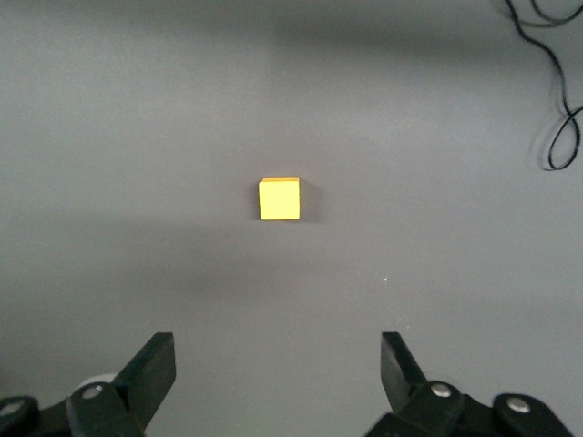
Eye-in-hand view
Between the spot at pixel 148,15 and the spot at pixel 103,150, how far is it (cm)? Digits only.
19

Between the spot at pixel 534,423 and the spot at pixel 73,292, how far is it (cm)? Digits only.
60

Between the spot at pixel 92,372 and the spot at pixel 131,340, how far is it (cm)? Digits only.
9

Check which of the spot at pixel 534,423 and the spot at pixel 92,372 is farther from the camera.
spot at pixel 92,372

From where this photo was taken, how far away is the spot at pixel 384,177 (cm)? Digits only.
49

Tell me the distance from the camera to the spot at pixel 131,340. (Unit: cm) Digits only.
55

